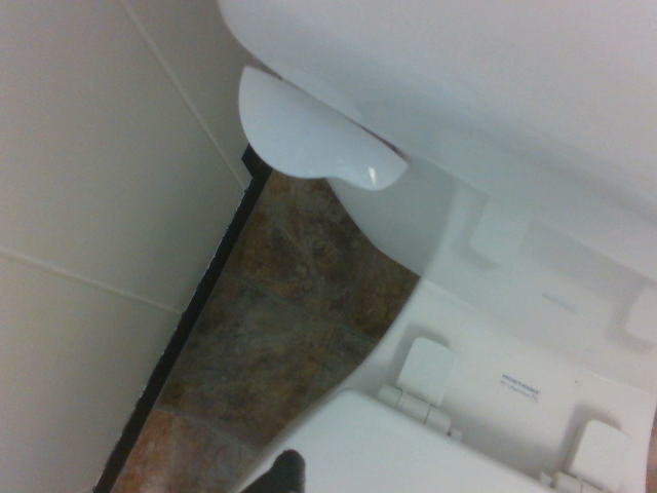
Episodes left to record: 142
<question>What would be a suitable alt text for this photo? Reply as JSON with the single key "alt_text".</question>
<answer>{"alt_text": "Close view from above of a white toilet beside a pale tiled wall and a brown tiled floor"}</answer>
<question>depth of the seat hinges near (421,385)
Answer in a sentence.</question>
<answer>It's about 48.6 centimeters away.</answer>
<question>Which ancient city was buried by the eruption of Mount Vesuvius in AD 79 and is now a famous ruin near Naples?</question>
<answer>Pompeii</answer>
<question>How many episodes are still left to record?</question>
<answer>There are 142 episodes left to record.</answer>
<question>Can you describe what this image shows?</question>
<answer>It shows a tilted, close-up view of a white toilet with a flush lever, next to a light wall with a dark baseboard and a brown tiled floor.</answer>
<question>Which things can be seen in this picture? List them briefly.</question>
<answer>Toilet, flush lever, seat hinges, tiled wall, dark baseboard, tiled floor</answer>
